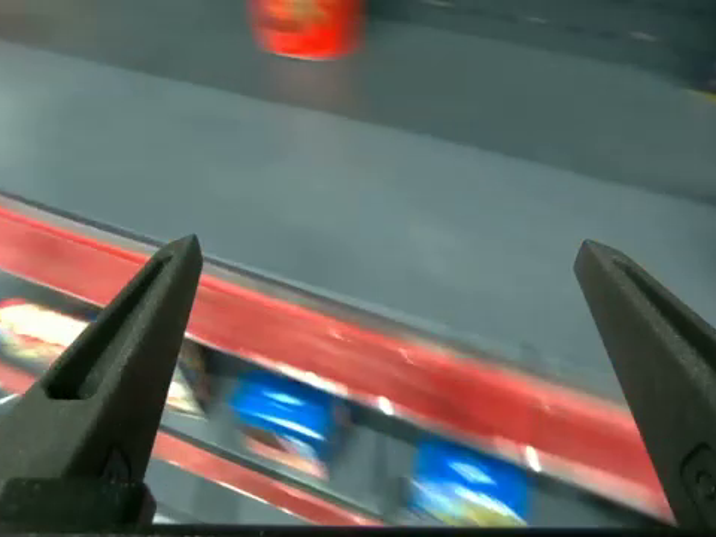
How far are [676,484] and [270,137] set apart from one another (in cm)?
25.2

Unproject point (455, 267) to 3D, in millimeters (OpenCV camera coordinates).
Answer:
(46, 0, 229)

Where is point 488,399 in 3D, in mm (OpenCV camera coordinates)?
(55, 55, 204)

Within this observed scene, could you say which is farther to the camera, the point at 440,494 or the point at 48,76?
the point at 440,494

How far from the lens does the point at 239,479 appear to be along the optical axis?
550 mm

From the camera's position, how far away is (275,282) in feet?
0.714

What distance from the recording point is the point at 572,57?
1.079 ft

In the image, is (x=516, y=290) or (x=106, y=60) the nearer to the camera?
(x=516, y=290)

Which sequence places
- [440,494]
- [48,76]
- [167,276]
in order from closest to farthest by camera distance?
[167,276] < [48,76] < [440,494]

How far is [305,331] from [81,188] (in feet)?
0.462

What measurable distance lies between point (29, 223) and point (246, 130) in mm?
124

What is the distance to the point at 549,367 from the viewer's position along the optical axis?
19.9cm

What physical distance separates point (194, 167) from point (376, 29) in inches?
7.49

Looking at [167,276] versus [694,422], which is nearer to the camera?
[694,422]

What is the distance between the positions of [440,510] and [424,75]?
38.5 cm

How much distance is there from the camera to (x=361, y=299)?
214mm

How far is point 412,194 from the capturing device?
25.8 cm

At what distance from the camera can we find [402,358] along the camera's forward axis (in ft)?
0.685

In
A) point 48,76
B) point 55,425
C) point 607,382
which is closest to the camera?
point 55,425

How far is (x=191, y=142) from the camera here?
27.6 cm

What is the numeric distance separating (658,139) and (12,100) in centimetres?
39.4

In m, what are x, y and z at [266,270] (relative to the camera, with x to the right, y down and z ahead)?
(-0.042, 0.001, 0.221)

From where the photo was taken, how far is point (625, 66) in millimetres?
328
